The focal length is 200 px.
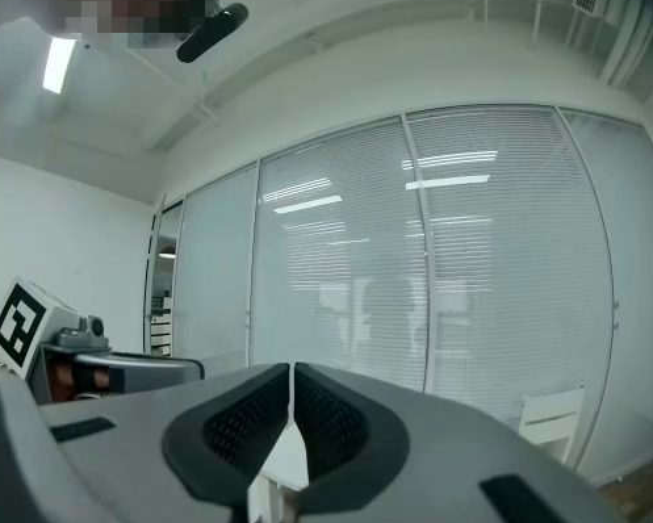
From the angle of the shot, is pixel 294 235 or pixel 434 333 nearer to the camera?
pixel 434 333

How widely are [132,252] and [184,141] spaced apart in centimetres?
178.4

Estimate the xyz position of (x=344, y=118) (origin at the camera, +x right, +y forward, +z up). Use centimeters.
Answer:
(14.7, 120.2, 96.6)

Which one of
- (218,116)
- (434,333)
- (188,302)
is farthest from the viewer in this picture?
(218,116)

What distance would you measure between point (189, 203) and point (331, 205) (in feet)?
5.436

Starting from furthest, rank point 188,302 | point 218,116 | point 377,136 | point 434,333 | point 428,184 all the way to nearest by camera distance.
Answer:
point 218,116
point 188,302
point 377,136
point 428,184
point 434,333

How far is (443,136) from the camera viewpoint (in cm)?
96.8

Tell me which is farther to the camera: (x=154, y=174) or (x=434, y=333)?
(x=154, y=174)

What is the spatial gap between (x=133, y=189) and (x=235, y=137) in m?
2.088

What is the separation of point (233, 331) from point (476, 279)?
149.7cm

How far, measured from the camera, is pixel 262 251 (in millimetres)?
1301

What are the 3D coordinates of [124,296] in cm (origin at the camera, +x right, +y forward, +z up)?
(-270.0, 184.2, -45.0)

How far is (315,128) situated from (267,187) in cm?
55.6

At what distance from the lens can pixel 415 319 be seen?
0.907 meters

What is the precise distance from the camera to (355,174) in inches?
45.05

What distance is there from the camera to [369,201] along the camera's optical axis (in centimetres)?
108.6

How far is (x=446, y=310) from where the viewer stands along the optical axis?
0.856m

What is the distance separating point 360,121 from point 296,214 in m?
0.737

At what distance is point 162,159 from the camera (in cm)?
243.2

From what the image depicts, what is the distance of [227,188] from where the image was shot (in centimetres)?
156.7

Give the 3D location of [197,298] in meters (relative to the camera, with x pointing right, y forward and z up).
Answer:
(-1.118, 1.492, -0.325)

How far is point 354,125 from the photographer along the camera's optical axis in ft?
3.791
